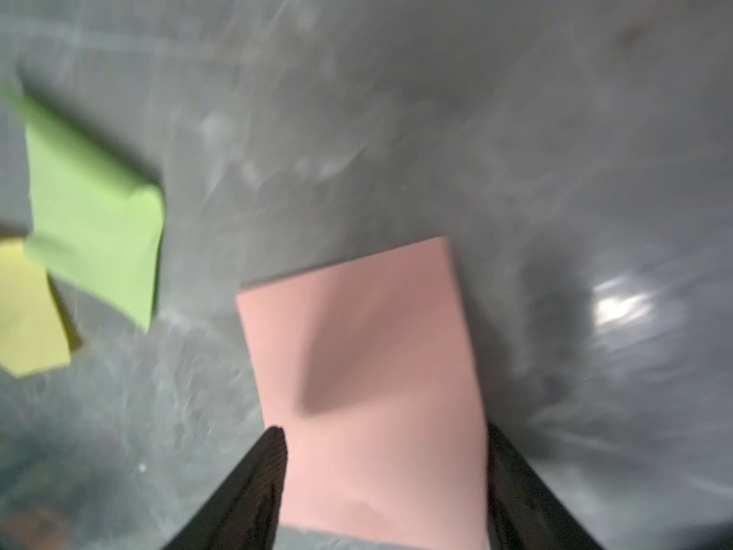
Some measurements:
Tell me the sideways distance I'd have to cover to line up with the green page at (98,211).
left 11.2 cm
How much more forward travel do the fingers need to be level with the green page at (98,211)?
5.9 cm
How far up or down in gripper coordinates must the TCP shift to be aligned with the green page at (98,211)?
up 4.9 cm
